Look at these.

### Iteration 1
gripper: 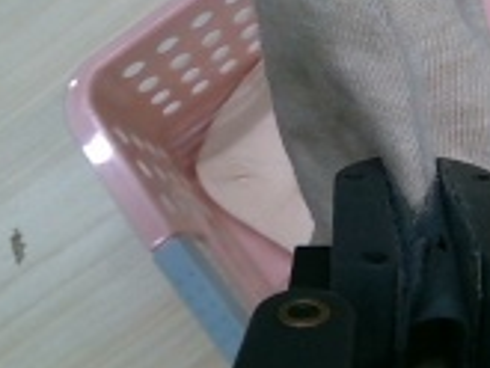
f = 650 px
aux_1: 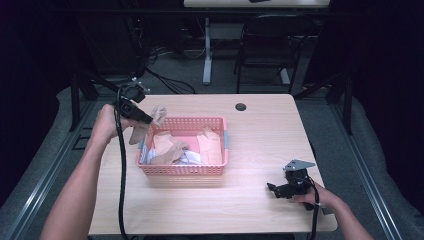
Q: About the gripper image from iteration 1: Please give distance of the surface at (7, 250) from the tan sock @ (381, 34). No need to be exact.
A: 25 cm
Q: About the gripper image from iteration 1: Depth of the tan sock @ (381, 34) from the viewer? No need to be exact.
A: 11 cm

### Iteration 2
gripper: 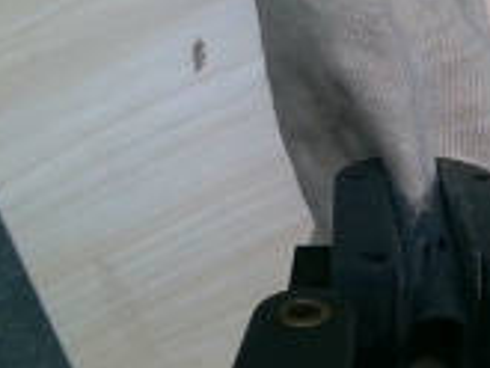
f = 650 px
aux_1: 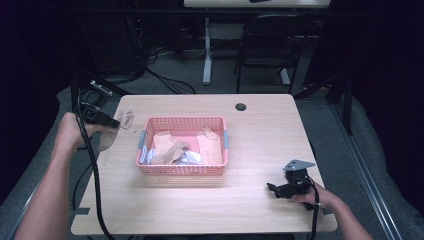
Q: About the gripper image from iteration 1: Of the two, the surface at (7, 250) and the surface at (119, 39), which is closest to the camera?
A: The surface at (119, 39)
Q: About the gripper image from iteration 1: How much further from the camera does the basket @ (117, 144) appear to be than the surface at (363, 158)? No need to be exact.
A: 11 cm
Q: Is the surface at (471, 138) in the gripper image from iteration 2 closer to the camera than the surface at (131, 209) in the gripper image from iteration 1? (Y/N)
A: Y
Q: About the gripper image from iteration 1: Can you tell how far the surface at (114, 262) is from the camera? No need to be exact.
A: 31 cm
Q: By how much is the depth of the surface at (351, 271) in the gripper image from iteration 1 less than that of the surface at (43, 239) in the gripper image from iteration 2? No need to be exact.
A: 23 cm
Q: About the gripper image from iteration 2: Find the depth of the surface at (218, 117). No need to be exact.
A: 30 cm
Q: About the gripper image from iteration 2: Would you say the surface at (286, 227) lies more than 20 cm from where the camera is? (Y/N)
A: Y
